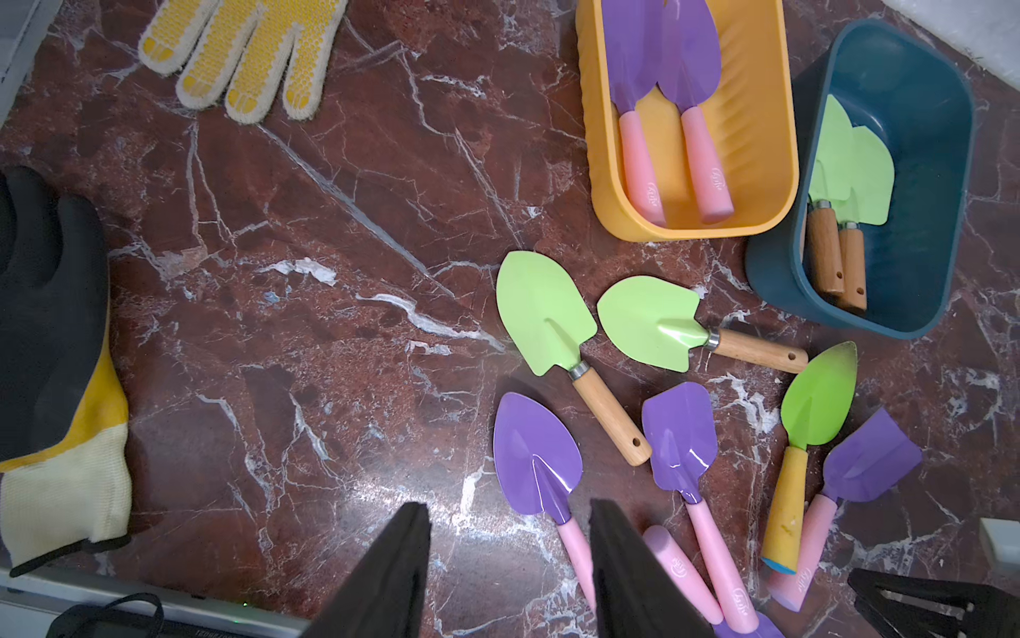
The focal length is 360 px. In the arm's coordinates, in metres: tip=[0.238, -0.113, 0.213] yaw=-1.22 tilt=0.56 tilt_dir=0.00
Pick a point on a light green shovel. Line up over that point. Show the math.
Light green shovel: pixel (543, 311)
Going straight down, the gripper lands at: (456, 396)
Offset right in the picture ≈ 0.074 m
Offset up in the picture ≈ 0.066 m
Picture right, in the arm's axes = (cos(yaw), sin(yaw)) = (cos(-1.22), sin(-1.22)) = (0.344, -0.939)
Picture up, in the arm's axes = (-sin(yaw), cos(yaw)) = (0.939, 0.344)
Move = offset right × picture right + offset up × picture up = 0.074 × (0.344, -0.939) + 0.066 × (0.939, 0.344) = (0.087, -0.047) m
Goal = tip + move = (0.238, -0.113) + (0.087, -0.047) = (0.325, -0.160) m
Distance to move = √(0.087² + (-0.047)²) = 0.099 m
Lined up before the move (within 0.02 m)? 0.099 ≥ 0.02, so no
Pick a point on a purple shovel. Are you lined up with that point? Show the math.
Purple shovel: pixel (536, 455)
Going straight down, the gripper lands at: (456, 396)
Offset right in the picture ≈ 0.065 m
Offset up in the picture ≈ -0.047 m
Picture right, in the arm's axes = (cos(yaw), sin(yaw)) = (cos(-1.22), sin(-1.22)) = (0.344, -0.939)
Picture up, in the arm's axes = (-sin(yaw), cos(yaw)) = (0.939, 0.344)
Move = offset right × picture right + offset up × picture up = 0.065 × (0.344, -0.939) + (-0.047) × (0.939, 0.344) = (-0.022, -0.077) m
Goal = tip + move = (0.238, -0.113) + (-0.022, -0.077) = (0.216, -0.190) m
Distance to move = √((-0.022)² + (-0.077)²) = 0.080 m
Lined up (within 0.02 m)? 0.080 ≥ 0.02, so no
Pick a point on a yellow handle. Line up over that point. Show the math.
Yellow handle: pixel (781, 548)
Going straight down, the gripper lands at: (456, 396)
Offset right in the picture ≈ 0.276 m
Offset up in the picture ≈ -0.128 m
Picture right, in the arm's axes = (cos(yaw), sin(yaw)) = (cos(-1.22), sin(-1.22)) = (0.344, -0.939)
Picture up, in the arm's axes = (-sin(yaw), cos(yaw)) = (0.939, 0.344)
Move = offset right × picture right + offset up × picture up = 0.276 × (0.344, -0.939) + (-0.128) × (0.939, 0.344) = (-0.025, -0.303) m
Goal = tip + move = (0.238, -0.113) + (-0.025, -0.303) = (0.213, -0.416) m
Distance to move = √((-0.025)² + (-0.303)²) = 0.304 m
Lined up before the move (within 0.02 m)? 0.304 ≥ 0.02, so no
